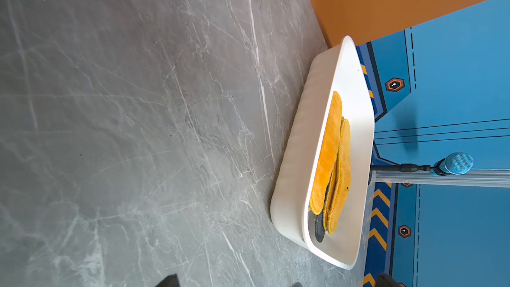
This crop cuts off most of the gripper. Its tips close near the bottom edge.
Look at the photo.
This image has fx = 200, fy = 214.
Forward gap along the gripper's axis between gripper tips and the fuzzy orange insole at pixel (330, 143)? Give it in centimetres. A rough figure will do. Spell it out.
Twenty-seven centimetres

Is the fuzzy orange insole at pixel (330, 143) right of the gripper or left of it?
Right

